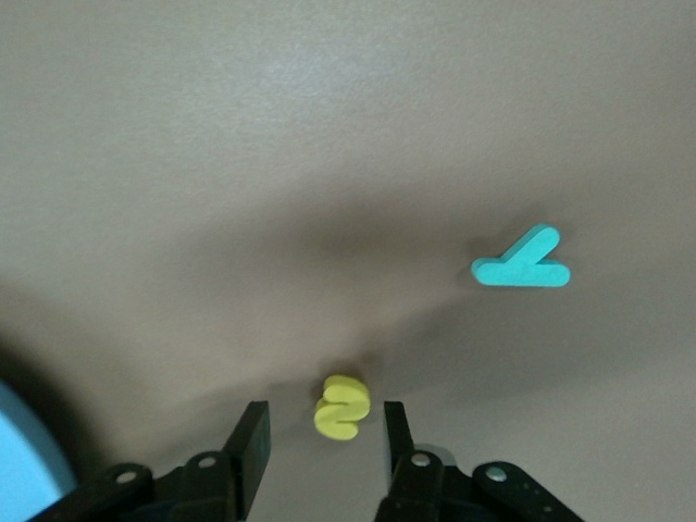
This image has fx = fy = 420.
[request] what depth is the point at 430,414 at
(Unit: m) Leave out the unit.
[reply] 0.176
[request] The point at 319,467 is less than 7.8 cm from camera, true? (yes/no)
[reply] no
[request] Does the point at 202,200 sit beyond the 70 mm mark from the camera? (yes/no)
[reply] yes
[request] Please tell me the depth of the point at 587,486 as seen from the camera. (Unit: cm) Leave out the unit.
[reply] 18.6
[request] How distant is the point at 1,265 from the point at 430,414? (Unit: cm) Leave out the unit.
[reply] 17.9
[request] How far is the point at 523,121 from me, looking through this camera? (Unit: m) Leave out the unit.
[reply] 0.147
